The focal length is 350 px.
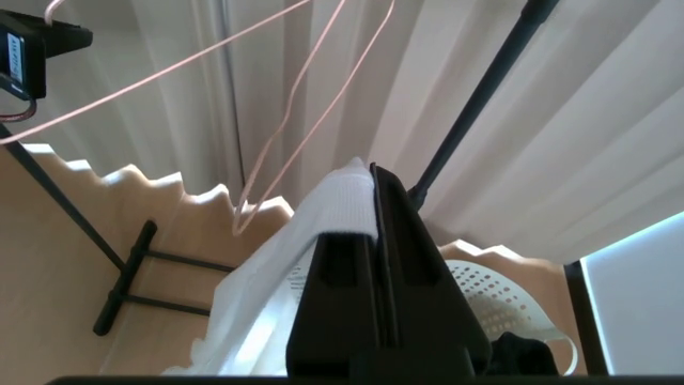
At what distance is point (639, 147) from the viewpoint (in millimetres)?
886

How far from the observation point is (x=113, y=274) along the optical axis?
47.54 inches

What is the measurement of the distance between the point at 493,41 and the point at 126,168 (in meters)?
1.312

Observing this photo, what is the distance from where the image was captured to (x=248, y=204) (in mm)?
1389

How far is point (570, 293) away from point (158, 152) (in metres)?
1.725

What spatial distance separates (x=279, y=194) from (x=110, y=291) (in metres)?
0.666

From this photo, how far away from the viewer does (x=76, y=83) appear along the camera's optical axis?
995 millimetres

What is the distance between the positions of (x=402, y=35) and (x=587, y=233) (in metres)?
1.047

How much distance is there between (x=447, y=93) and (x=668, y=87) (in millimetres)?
452

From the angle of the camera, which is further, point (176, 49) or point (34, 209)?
point (34, 209)

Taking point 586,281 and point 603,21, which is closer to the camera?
point 603,21

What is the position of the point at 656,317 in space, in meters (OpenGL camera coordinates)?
(1.018, -0.398, -1.107)

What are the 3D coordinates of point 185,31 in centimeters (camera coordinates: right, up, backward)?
(-36.0, 37.8, -81.3)

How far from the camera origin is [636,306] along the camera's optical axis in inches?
46.40

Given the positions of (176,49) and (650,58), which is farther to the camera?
(176,49)

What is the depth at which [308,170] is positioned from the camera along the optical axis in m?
1.180

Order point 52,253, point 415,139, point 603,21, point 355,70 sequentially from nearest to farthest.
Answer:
point 603,21, point 355,70, point 415,139, point 52,253

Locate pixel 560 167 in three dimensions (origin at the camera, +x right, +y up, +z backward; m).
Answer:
(0.634, 0.073, -0.991)

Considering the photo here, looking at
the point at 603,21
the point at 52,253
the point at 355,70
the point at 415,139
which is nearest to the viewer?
the point at 603,21

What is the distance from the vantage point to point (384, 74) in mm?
831

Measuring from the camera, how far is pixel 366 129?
0.987 metres

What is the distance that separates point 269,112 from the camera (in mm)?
1004

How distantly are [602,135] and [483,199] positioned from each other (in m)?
0.386
